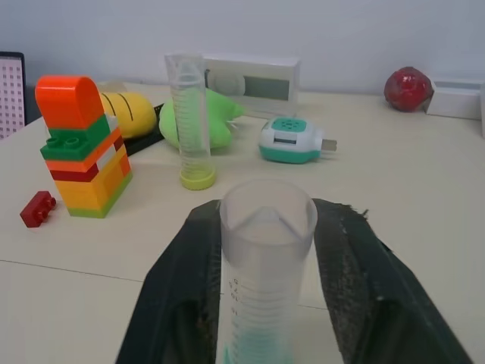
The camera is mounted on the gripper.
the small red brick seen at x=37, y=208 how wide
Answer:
2.0 centimetres
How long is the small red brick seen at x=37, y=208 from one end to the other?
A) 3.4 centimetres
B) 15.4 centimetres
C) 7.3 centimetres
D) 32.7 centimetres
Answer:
A) 3.4 centimetres
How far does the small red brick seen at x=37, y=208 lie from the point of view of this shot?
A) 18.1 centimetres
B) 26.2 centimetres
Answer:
B) 26.2 centimetres
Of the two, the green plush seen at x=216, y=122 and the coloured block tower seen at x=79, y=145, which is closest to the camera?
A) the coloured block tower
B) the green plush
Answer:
A) the coloured block tower
